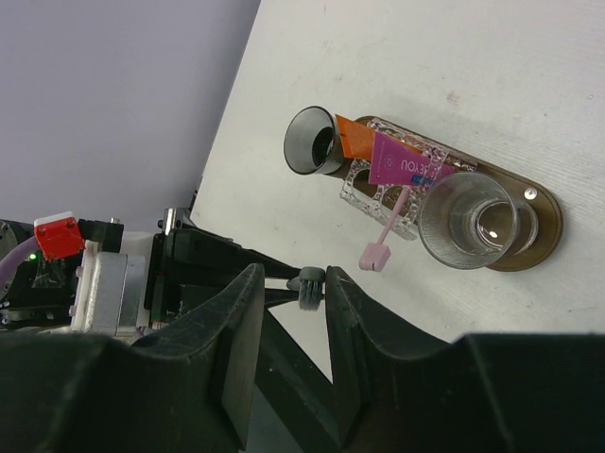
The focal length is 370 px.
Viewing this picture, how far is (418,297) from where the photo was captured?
481 millimetres

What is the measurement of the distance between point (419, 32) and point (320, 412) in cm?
57.7

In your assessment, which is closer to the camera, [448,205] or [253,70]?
[448,205]

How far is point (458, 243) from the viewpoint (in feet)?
1.168

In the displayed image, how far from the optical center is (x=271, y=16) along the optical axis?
713mm

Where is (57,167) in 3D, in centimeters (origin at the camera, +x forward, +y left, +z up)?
(72.5, 47.9, 11.4)

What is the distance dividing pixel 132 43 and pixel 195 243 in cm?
62.6

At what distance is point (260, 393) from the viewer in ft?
2.259

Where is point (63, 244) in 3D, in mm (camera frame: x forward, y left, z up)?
(188, 121, -10)

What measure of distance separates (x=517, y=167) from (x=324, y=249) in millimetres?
295

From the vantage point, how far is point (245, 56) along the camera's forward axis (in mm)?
769

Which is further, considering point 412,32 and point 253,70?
point 253,70

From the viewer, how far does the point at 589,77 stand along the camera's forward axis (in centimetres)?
36.4

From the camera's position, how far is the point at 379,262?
350 millimetres

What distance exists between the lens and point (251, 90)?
0.748 meters

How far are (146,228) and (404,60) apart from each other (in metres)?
0.704

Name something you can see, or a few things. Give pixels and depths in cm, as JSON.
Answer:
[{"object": "grey brush", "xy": [312, 288], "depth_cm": 14.8}, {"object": "tray", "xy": [550, 227], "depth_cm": 35.9}]

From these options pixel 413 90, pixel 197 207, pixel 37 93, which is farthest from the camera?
pixel 197 207
